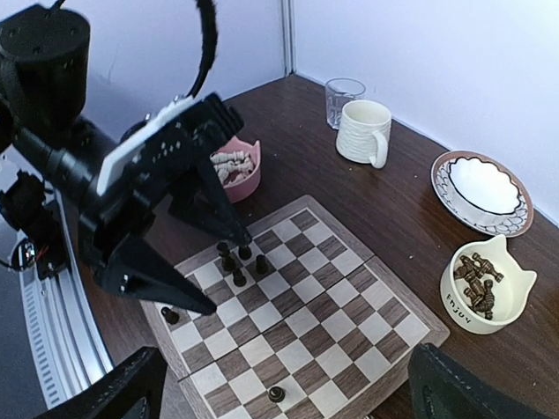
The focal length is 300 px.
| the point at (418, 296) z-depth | 356 millimeters |
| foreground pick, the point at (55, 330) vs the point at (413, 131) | the point at (55, 330) |
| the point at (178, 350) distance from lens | 303 millimeters |
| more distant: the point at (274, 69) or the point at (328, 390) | the point at (274, 69) |
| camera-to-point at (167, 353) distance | 301 millimeters |
